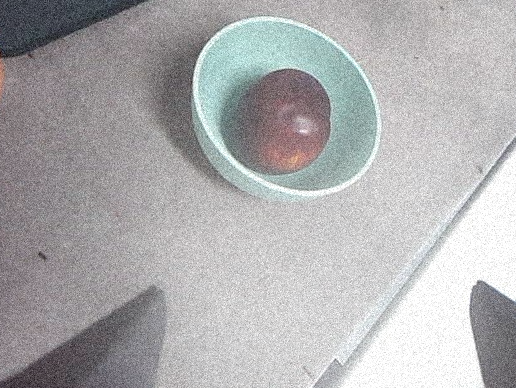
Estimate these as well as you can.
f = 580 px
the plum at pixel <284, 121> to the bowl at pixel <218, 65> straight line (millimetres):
60
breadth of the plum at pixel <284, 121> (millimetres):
51
